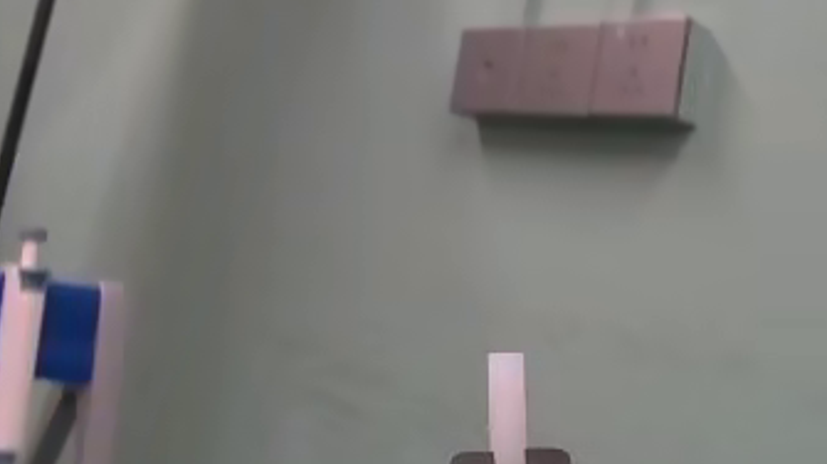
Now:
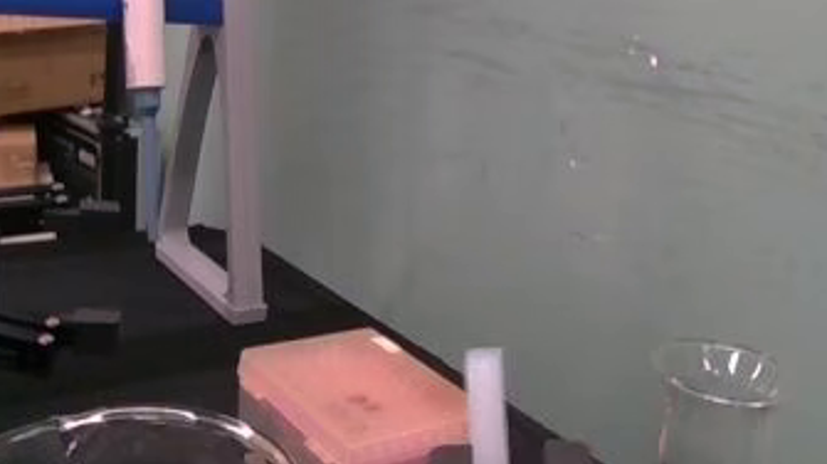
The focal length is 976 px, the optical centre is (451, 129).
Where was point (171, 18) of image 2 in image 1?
[38, 377]
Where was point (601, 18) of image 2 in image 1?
[458, 385]
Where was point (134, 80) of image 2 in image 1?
out of view
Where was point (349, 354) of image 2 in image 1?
out of view
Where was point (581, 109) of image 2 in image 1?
out of view
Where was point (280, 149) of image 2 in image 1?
out of view
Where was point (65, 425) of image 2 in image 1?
out of view
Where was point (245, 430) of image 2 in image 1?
out of view
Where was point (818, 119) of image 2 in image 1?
out of view
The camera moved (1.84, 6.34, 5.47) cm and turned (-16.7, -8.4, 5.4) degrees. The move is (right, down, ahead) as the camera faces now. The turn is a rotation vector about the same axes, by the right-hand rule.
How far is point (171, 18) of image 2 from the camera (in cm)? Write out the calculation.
In image 1: (38, 377)
Lens distortion: small
Without the rotation = (38, 377) rotated by (16.7, 8.4, -5.4) degrees = (219, 111)
Disparity in y = 111 - 18 = 93 px
Pixels from centre = 111 - 129 = -18 px
Depth = (focal length * move down - pixels from centre * move ahead) / disparity = (976 * 6.34 - (-18) * 5.47) / 93 = (6187.84 - (-98.46)) / 93 = 6286.3 / 93 = 67.6 cm
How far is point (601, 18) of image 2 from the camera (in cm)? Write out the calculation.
In image 1: (458, 385)
Lens distortion: small
Without the rotation = (458, 385) rotated by (16.7, 8.4, -5.4) degrees = (611, 88)
Disparity in y = 88 - 18 = 70 px
Pixels from centre = 88 - 129 = -41 px
Depth = (focal length * move down - pixels from centre * move ahead) / disparity = (976 * 6.34 - (-41) * 5.47) / 70 = (6187.84 - (-224.27)) / 70 = 6412.11 / 70 = 91.6 cm
